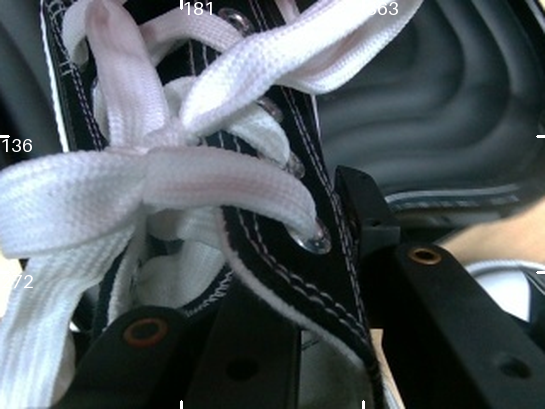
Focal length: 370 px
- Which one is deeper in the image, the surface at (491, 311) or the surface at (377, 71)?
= surface at (377, 71)
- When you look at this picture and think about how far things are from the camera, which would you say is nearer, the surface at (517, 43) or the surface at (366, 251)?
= surface at (366, 251)
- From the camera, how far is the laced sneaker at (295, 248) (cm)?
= 7.3
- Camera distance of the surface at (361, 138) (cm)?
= 21.1
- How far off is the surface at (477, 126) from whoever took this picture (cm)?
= 20.8
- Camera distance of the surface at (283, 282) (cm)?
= 6.8
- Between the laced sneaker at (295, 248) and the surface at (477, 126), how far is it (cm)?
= 18.5
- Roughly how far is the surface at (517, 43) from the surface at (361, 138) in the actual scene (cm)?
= 10.3
